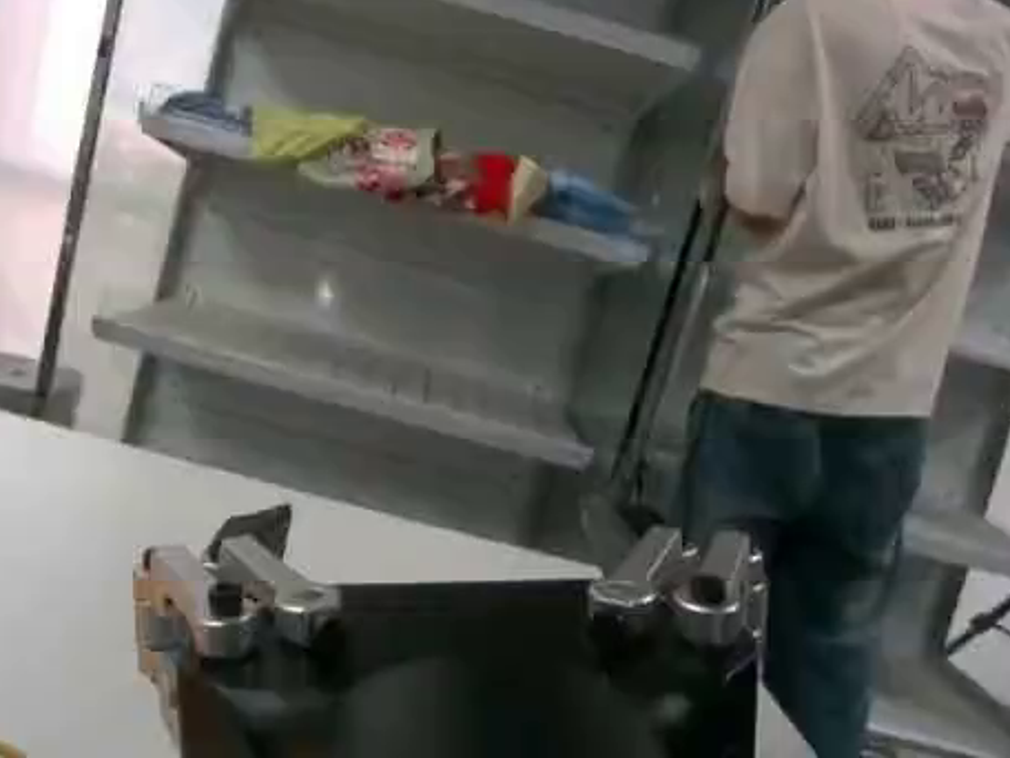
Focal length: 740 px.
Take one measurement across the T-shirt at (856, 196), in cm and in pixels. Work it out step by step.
Actual span ≈ 38.6 cm
Edges: (727, 170), (985, 222)
Span in pixels = √((985 - 727)² + (222 - 170)²) = 263 px
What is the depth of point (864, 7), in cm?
96.4
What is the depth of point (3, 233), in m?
1.859
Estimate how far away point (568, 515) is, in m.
1.531
